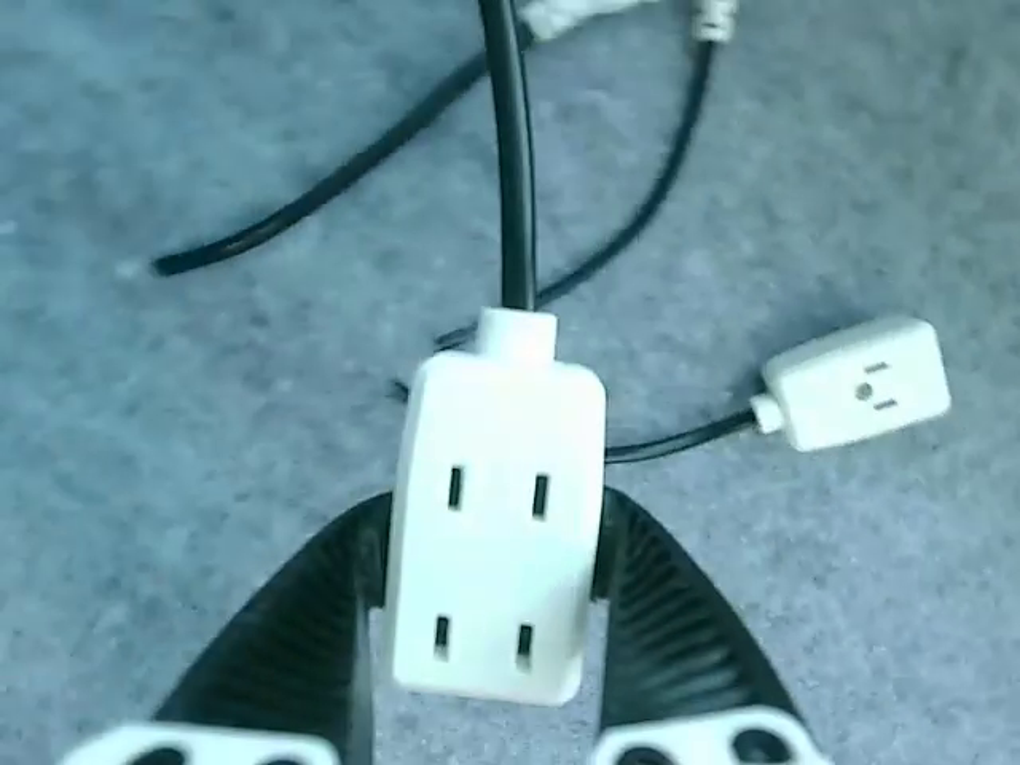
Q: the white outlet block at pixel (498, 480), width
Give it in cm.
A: About 3.3 cm.
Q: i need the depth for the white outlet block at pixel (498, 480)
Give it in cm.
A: Close to 11.5 cm.
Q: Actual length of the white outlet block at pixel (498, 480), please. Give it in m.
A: 0.062 m end to end.
